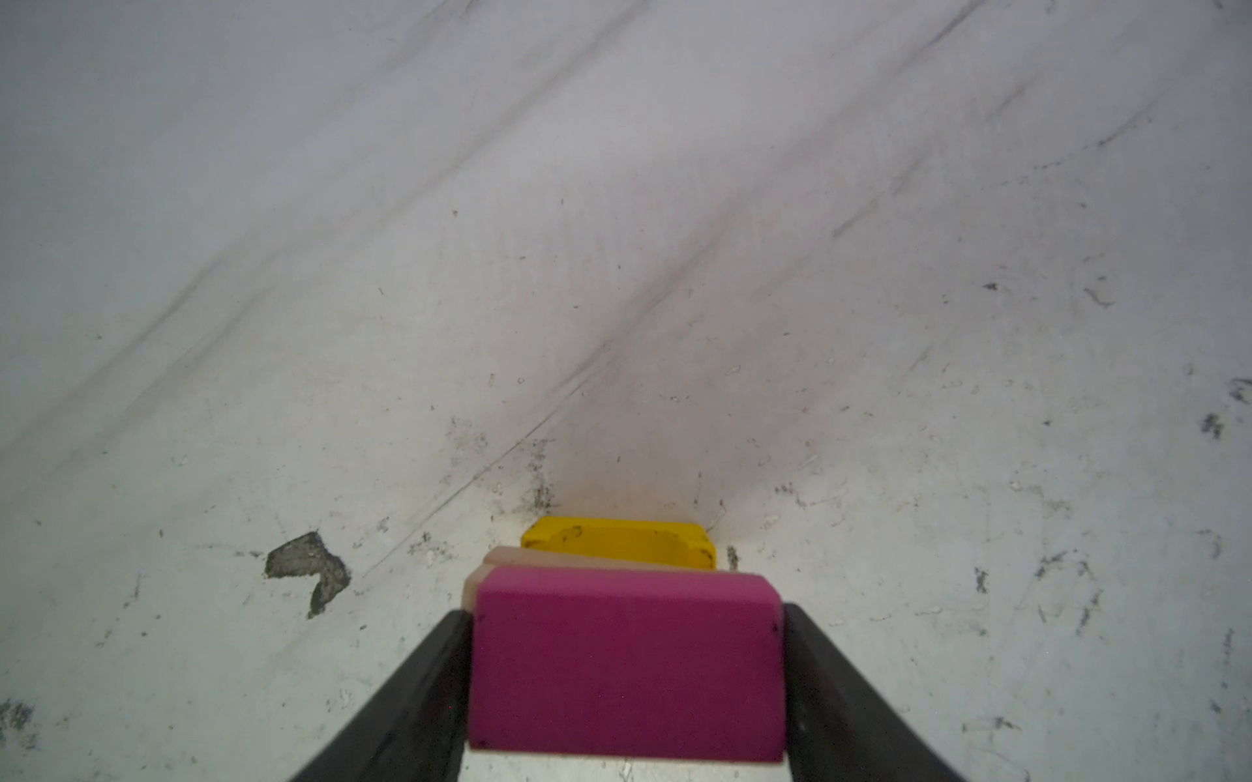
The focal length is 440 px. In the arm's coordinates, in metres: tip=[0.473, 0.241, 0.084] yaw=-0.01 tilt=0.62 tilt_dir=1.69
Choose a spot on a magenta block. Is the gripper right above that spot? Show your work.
Magenta block: pixel (628, 663)
Where the gripper would land: (613, 629)
Error right in the image ≈ 0.004 m
Error up in the image ≈ -0.002 m
Image right, in the arm's axes = (cos(yaw), sin(yaw)) = (cos(-0.01), sin(-0.01)) = (1.000, -0.010)
Image up, in the arm's axes = (-sin(yaw), cos(yaw)) = (0.010, 1.000)
Move = error right · image right + error up · image up = 0.004 · (1.000, -0.010) + (-0.002) · (0.010, 1.000) = (0.004, -0.002) m
Goal = tip + move = (0.473, 0.241) + (0.004, -0.002) = (0.477, 0.239) m
Distance to move = √(0.004² + (-0.002)²) = 0.004 m
Lined up (within 0.02 m)? 0.004 < 0.02, so yes
